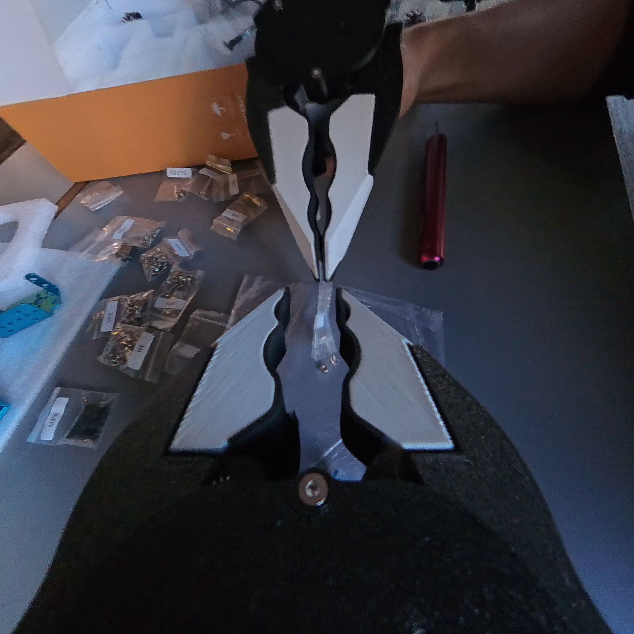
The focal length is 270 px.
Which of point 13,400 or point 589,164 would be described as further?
point 589,164

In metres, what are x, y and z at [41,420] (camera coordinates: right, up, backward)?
(-0.212, -0.080, -0.205)

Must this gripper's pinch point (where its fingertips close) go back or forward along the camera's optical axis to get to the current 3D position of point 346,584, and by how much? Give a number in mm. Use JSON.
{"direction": "back", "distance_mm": 112}

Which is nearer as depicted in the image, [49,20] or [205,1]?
[49,20]

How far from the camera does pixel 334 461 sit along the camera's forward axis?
17.3 centimetres

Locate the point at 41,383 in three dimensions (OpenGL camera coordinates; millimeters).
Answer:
(-227, -55, -219)

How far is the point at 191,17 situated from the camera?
379 millimetres

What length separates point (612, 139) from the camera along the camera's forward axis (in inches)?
10.72

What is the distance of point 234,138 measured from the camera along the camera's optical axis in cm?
29.9

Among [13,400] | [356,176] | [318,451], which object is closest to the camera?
[356,176]

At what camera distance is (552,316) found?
0.199m

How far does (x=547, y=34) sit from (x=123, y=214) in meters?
0.446

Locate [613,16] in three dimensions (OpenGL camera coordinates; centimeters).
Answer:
(24.9, 25.3, -22.3)

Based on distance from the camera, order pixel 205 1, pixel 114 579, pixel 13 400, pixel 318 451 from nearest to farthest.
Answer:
pixel 114 579 < pixel 318 451 < pixel 13 400 < pixel 205 1

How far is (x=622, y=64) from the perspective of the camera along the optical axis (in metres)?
0.246

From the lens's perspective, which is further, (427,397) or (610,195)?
(610,195)

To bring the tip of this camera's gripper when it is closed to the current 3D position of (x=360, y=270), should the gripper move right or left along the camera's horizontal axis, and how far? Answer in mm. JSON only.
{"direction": "right", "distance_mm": 39}

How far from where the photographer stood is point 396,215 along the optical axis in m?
0.258

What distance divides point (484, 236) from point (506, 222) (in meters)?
0.027

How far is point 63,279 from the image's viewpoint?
265 mm

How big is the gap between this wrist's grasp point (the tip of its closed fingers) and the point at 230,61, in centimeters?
37.1

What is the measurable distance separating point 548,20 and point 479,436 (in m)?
0.360

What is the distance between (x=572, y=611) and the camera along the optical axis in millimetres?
41

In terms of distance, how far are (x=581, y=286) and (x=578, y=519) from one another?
0.160 meters

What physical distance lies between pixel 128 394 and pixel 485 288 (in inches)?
11.64

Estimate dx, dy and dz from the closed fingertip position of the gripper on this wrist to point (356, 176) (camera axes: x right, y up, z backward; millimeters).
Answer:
(22, 65, 2)

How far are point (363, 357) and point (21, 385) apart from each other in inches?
11.46
